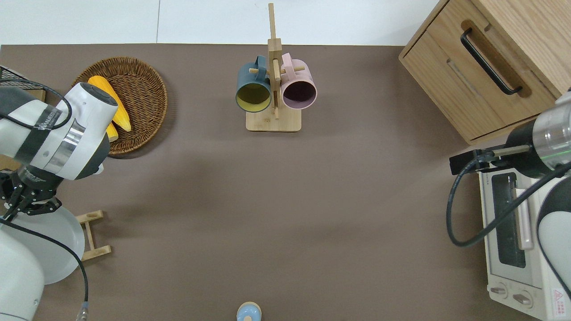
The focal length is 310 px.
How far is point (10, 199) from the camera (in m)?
0.626
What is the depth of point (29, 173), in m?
0.582
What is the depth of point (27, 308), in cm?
37.3
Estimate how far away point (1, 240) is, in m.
0.376
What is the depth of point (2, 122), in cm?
42.8
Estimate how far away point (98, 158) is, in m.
0.512
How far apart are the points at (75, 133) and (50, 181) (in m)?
0.187
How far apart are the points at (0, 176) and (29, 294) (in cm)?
36.4
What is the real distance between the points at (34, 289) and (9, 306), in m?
0.032
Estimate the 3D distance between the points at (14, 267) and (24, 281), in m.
0.020
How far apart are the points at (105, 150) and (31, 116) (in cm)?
10.9
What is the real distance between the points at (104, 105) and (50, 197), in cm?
25.0
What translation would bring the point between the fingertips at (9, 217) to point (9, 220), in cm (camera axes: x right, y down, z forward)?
1.0, 0.4, -1.0
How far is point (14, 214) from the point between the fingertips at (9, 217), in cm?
3.0
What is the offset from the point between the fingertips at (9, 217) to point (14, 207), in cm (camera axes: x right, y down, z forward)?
2.2, -2.3, -1.1
